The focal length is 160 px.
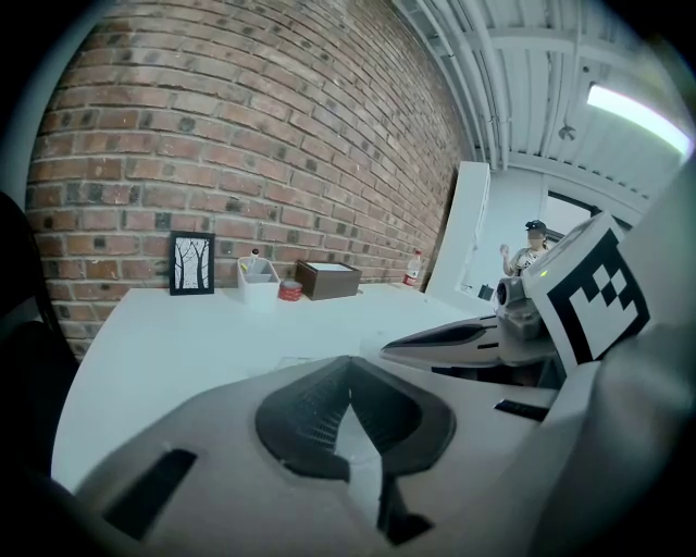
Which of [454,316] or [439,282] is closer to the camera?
[454,316]

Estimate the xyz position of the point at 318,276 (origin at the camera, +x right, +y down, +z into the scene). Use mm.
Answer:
(-87, 3, 466)

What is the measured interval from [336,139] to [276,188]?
0.910ft

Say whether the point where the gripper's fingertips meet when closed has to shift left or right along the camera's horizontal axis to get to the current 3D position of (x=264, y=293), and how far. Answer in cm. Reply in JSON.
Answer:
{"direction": "left", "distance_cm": 21.0}

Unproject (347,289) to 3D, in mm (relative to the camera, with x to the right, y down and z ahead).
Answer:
(-3, 49, 573)

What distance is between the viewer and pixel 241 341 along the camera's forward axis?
9.93 inches

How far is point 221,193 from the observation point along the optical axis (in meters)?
0.322

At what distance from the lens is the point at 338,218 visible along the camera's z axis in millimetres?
598

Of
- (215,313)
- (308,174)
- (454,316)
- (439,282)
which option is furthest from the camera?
(439,282)

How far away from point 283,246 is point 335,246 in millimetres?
212

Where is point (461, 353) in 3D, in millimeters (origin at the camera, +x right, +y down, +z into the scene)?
(71, 48, 85)

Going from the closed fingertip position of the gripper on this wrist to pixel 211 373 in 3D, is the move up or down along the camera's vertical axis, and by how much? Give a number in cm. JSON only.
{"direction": "down", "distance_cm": 8.4}

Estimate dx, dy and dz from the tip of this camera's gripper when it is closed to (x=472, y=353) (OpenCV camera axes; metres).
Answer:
(0.067, -0.007, -0.030)

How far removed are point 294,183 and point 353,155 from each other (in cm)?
27.2

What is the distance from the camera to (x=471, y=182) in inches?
43.71

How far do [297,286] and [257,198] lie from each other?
27.1 centimetres

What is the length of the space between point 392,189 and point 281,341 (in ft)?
2.619

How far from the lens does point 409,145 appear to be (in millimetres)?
716

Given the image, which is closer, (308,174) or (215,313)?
(215,313)

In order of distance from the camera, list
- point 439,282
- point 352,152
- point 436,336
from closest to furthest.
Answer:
point 436,336
point 352,152
point 439,282

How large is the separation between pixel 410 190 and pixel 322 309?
0.835 meters

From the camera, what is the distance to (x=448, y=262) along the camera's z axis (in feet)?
4.250

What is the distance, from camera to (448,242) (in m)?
1.280

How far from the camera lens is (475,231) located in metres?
1.163

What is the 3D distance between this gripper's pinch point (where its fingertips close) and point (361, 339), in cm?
27.0

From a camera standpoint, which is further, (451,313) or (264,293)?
(451,313)

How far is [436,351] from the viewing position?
0.100 meters
